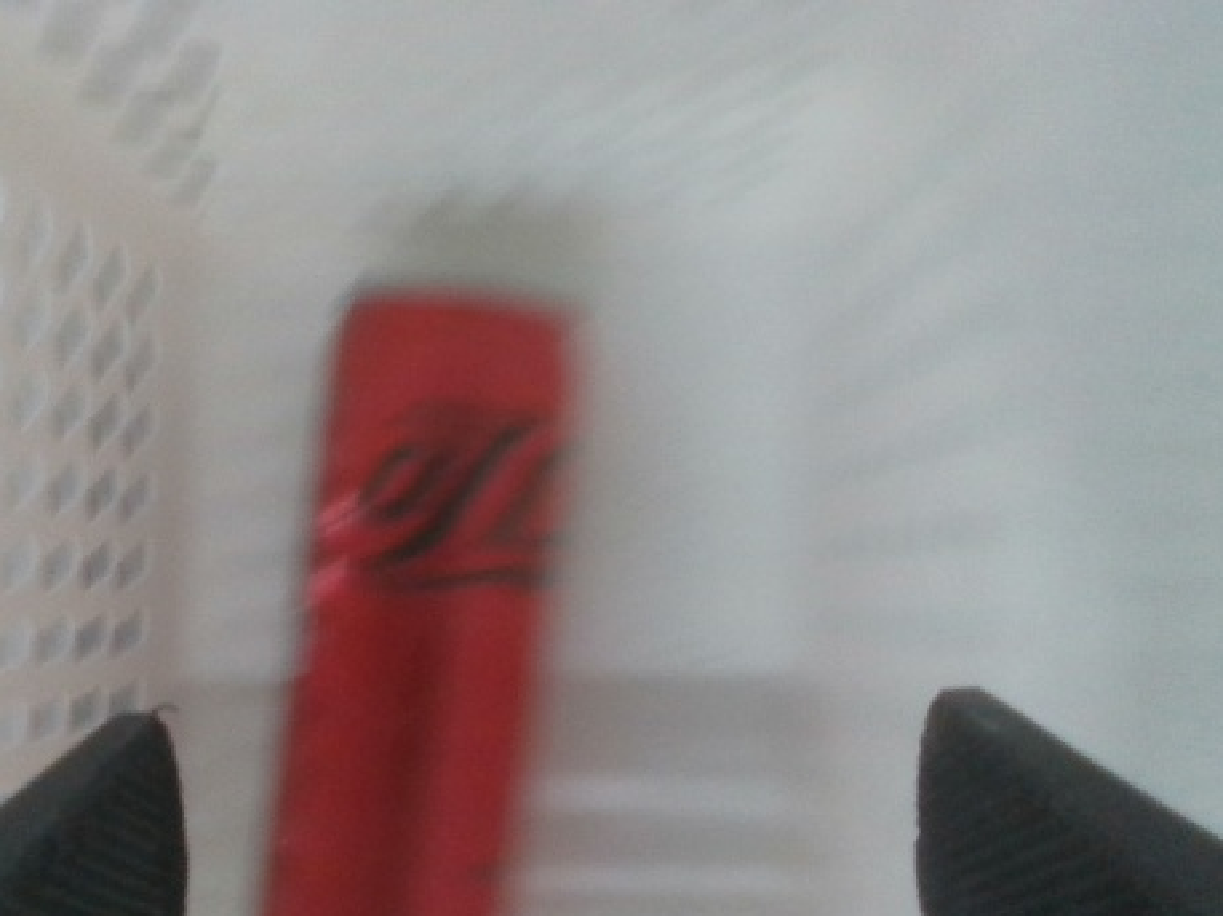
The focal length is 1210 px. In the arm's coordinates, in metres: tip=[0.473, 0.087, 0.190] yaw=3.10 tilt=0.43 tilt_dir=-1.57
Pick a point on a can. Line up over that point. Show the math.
Can: pixel (431, 615)
Spot straight below the gripper: (549, 684)
Error right in the image ≈ -0.022 m
Error up in the image ≈ 0.014 m
Image right, in the arm's axes = (cos(yaw), sin(yaw)) = (cos(3.10), sin(3.10)) = (-0.999, 0.042)
Image up, in the arm's axes = (-sin(yaw), cos(yaw)) = (-0.042, -0.999)
Move = error right × image right + error up × image up = -0.022 × (-0.999, 0.042) + 0.014 × (-0.042, -0.999) = (0.021, -0.015) m
New position = tip + move = (0.473, 0.087) + (0.021, -0.015) = (0.494, 0.072) m
Length of the move = √(0.021² + (-0.015)²) = 0.026 m
Lined up to begin with (within 0.02 m)? 0.026 ≥ 0.02, so no
